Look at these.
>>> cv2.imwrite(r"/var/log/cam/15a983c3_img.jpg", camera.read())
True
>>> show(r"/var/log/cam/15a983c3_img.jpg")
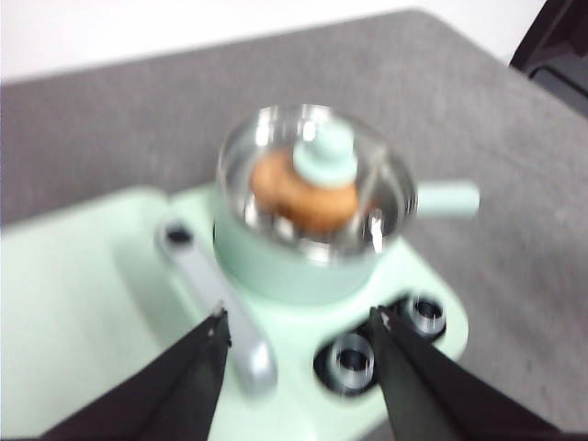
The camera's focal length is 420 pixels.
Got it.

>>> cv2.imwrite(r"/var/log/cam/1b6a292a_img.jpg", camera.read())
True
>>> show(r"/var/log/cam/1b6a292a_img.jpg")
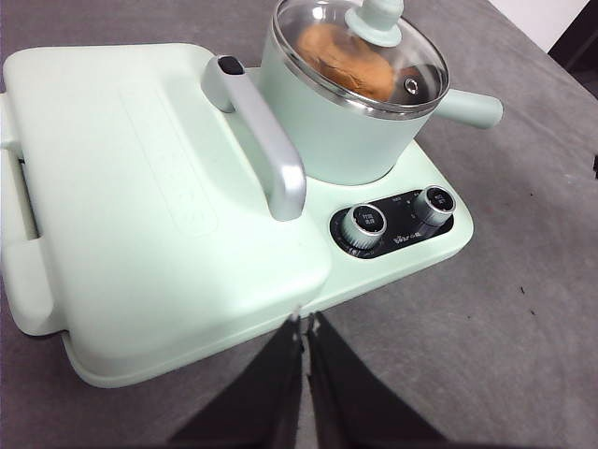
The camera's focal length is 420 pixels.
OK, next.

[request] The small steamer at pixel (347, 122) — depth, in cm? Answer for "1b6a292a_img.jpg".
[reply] 32.2
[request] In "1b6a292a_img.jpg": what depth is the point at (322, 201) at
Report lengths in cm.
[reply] 36.1
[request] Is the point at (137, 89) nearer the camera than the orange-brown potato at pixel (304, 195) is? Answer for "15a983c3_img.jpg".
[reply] no
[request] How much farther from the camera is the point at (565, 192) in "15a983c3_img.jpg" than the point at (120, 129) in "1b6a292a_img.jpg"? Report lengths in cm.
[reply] 31.2
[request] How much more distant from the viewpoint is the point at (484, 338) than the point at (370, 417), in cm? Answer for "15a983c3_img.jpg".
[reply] 12.8
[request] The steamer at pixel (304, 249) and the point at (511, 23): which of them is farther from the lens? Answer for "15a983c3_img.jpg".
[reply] point at (511, 23)
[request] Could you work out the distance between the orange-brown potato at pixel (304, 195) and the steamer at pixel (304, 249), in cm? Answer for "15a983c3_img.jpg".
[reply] 6.1
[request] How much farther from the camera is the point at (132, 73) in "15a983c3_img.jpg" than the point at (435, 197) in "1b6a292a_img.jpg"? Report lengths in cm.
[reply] 20.1
